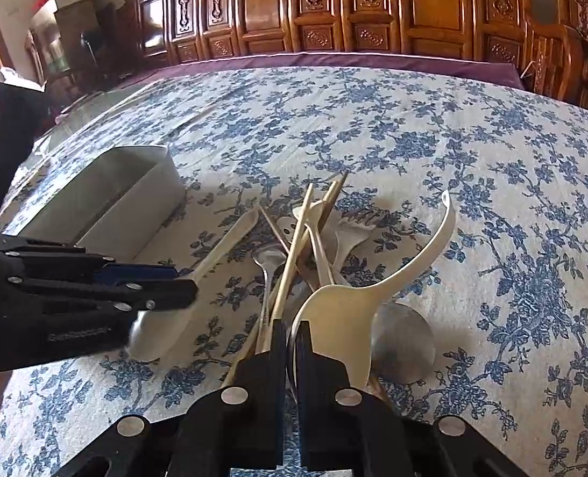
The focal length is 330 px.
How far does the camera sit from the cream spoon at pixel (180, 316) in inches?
Roughly 7.6 inches from the viewpoint.
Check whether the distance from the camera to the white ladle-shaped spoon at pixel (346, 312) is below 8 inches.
yes
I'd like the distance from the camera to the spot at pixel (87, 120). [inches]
Roughly 27.0 inches.
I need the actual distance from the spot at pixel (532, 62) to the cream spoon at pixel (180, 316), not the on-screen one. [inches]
About 43.3 inches apart.
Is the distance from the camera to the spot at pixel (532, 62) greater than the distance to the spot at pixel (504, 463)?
yes
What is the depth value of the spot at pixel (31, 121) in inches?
Around 3.1 inches.
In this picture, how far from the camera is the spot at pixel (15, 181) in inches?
It's 20.7 inches away.
